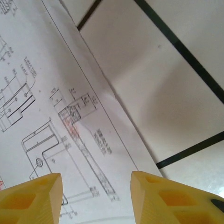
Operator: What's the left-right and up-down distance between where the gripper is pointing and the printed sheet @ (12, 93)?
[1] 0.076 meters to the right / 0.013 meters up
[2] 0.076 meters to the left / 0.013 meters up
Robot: [2] 0.076 meters to the left / 0.013 meters up
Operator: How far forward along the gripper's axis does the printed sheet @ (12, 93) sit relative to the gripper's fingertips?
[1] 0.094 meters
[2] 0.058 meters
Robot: [1] 0.094 meters
